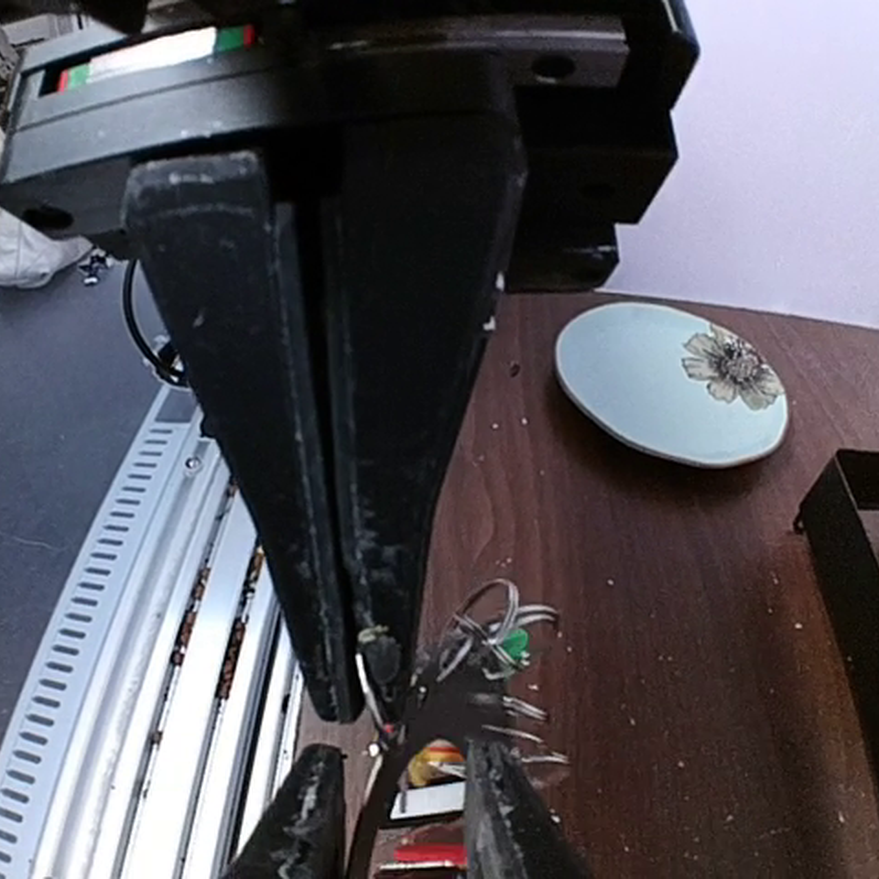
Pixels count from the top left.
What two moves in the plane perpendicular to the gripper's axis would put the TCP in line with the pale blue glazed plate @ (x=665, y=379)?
right by 21.4 centimeters, down by 5.6 centimeters
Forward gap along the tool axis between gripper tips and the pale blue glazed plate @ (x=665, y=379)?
38.0 centimeters
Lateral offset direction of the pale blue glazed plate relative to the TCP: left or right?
right
